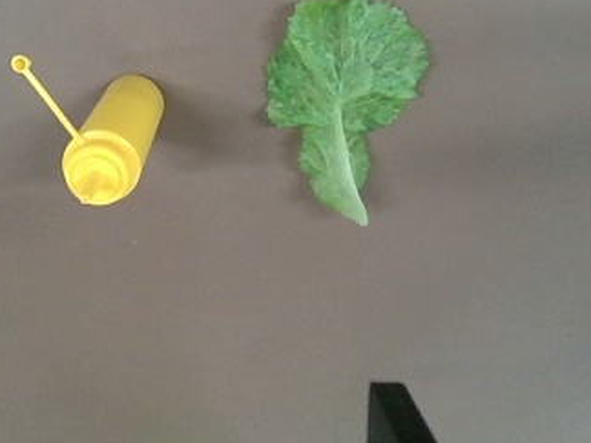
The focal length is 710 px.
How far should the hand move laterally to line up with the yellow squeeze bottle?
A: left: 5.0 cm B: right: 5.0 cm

A

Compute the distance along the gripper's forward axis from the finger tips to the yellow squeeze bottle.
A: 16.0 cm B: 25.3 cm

B

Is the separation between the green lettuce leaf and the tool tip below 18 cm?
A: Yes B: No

B

